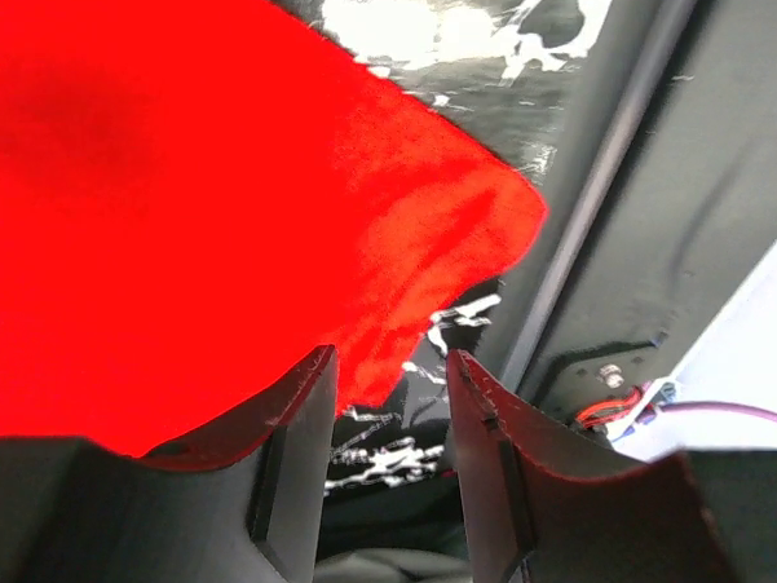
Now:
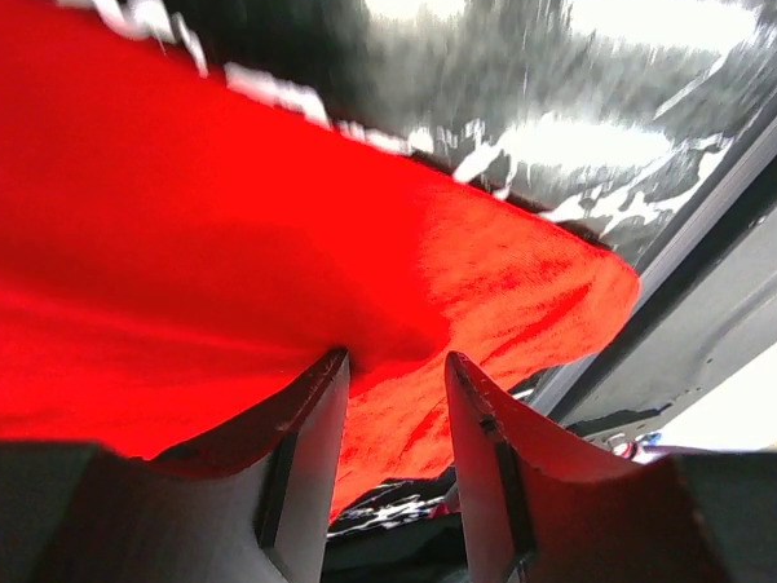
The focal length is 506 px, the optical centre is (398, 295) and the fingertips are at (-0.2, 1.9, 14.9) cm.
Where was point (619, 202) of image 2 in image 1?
[513, 44]
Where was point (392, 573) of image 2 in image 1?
[398, 529]
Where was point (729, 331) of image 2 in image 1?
[699, 235]
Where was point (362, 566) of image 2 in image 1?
[367, 524]
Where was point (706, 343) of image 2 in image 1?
[678, 251]
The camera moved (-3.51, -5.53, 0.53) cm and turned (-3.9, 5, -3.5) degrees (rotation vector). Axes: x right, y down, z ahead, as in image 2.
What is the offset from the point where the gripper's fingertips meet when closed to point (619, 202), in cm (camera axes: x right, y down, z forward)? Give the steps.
Same point in image 1: (513, 44)
Lens distortion: small
With the camera's turn undone = (513, 44) rotated by (3.9, -5, 3.5) degrees = (487, 11)
Disparity in y = 11 − 202 = -191 px
Pixels from centre = 11 − 295 = -284 px
Depth = (focal length × move down − pixels from centre × move ahead) ÷ disparity = (506 × (-5.53) − (-284) × 0.53) ÷ (-191) = (-2798.18 − (-150.52)) ÷ (-191) = -2647.66 ÷ (-191) = 13.9 cm
Right of the camera = (x − centre x) × depth ÷ focal length = (619 − 398) × 13.9 ÷ 506 = 6.1 cm
Down from the camera = (y − centre y) × depth ÷ focal length = (202 − 295) × 13.9 ÷ 506 = -2.6 cm
Offset = (right, down, depth) − fingertips = (6.1, -2.6, 13.9) − (-0.2, 1.9, 14.9) = (6.3, -4.5, -1.0) cm
Between the fingers? no
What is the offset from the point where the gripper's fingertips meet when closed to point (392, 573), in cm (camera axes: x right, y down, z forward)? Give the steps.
Same point in image 1: (398, 529)
Lens distortion: small
With the camera's turn undone = (398, 529) rotated by (3.9, -5, 3.5) degrees = (341, 488)
Disparity in y = 488 − 573 = -85 px
Pixels from centre = 488 − 295 = 193 px
Depth = (focal length × move down − pixels from centre × move ahead) ÷ disparity = (506 × (-5.53) − 193 × 0.53) ÷ (-85) = (-2798.18 − 102.29) ÷ (-85) = -2900.47 ÷ (-85) = 34.1 cm
Right of the camera ≈ -0.4 cm
Down from the camera ≈ 18.9 cm
Offset = (right, down, depth) − fingertips = (-0.4, 18.9, 34.1) − (-0.2, 1.9, 14.9) = (-0.2, 17.0, 19.2) cm
Between the fingers? no
